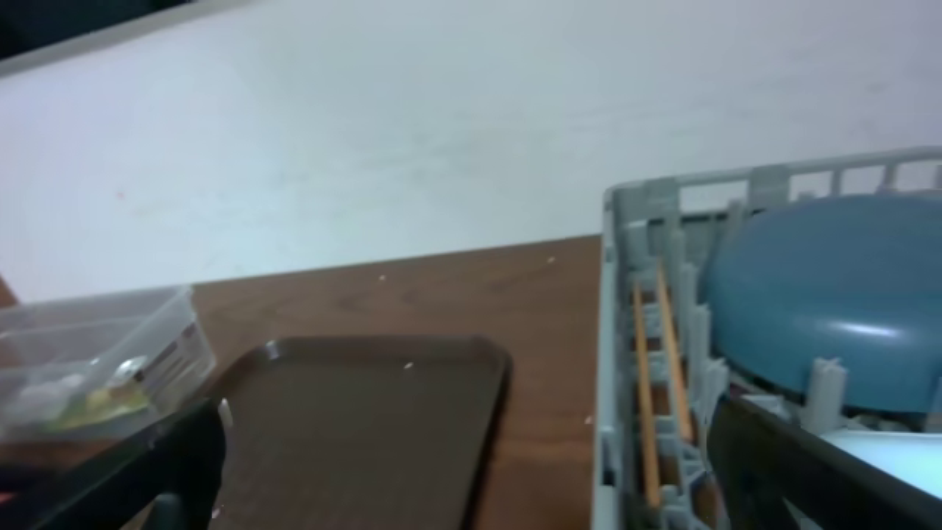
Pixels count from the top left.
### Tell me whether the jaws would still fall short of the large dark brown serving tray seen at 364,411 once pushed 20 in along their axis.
no

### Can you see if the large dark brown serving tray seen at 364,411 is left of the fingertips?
yes

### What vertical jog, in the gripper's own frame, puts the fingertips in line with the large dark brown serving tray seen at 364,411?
down: 8.6 in

